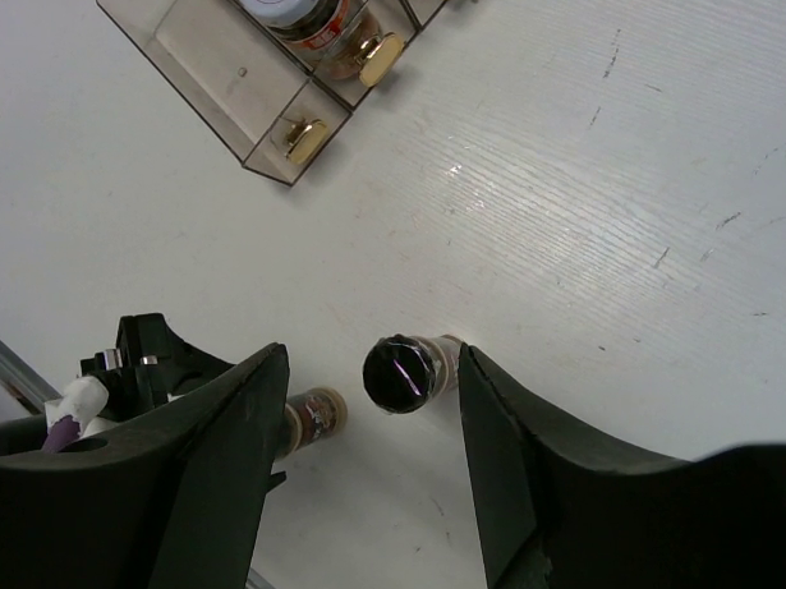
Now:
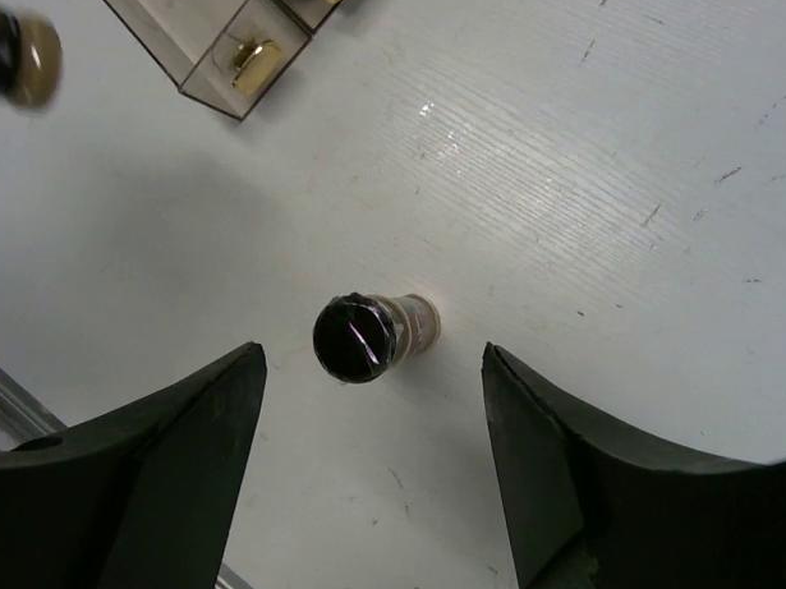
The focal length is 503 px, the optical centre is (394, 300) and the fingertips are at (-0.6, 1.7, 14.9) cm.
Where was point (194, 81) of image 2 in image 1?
[255, 157]
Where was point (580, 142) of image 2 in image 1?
[593, 195]
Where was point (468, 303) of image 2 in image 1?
[498, 341]
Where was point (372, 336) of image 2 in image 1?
[414, 371]
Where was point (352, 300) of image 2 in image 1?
[396, 341]
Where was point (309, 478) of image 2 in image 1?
[358, 508]
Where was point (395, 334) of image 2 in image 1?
[434, 369]
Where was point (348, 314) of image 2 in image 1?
[393, 353]
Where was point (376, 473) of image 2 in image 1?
[419, 502]
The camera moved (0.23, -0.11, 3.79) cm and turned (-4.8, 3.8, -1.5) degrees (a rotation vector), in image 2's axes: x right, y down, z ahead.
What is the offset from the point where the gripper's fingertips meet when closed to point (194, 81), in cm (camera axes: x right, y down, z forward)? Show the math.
In image 1: (255, 157)
Lens distortion: small, but the parallax is too slight for a reliable depth
Depth by eye ≈ 30.1 cm
Right of the camera ≈ -12.1 cm
Down from the camera ≈ -13.3 cm
From the fingertips = (right, down, depth) - fingertips = (-12.1, -13.3, 30.1) - (-0.6, 1.7, 14.9) = (-11.5, -15.0, 15.2) cm
Between the fingers? no
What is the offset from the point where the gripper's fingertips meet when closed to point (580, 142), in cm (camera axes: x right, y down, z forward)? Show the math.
In image 1: (593, 195)
Lens distortion: small
With the camera's turn undone = (593, 195) rotated by (4.8, -3.8, 1.5) degrees = (562, 158)
Parallax in x = 562 - 580 = -18 px
Pixels from centre = 562 - 394 = 168 px
Depth = (focal length · move right - pixels from centre · move ahead) / parallax = (503 · 0.23 - 168 · 3.79) / (-18) = (115.69 - 636.72) / (-18) = -521.03 / (-18) = 28.9 cm
Right of the camera ≈ 10.8 cm
Down from the camera ≈ -9.2 cm
From the fingertips = (right, down, depth) - fingertips = (10.8, -9.2, 28.9) - (-0.6, 1.7, 14.9) = (11.4, -10.9, 14.0) cm
Between the fingers? no
